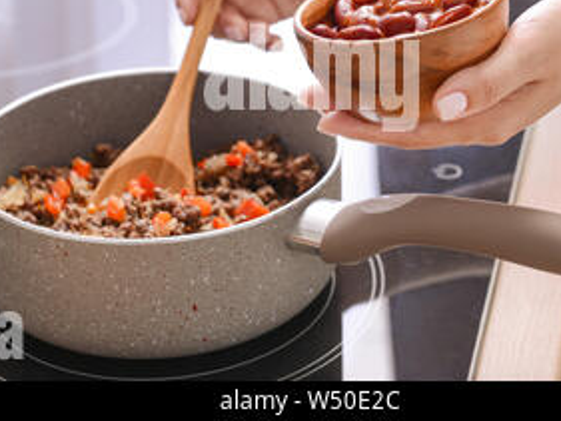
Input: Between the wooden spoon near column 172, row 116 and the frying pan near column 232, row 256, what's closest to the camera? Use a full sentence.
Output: Checking the wooden spoon near column 172, row 116 against the frying pan near column 232, row 256, the one with less depth is the frying pan.
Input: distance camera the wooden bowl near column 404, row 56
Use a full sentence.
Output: Seen from the camera, the wooden bowl near column 404, row 56 lies at a depth of 801 mm.
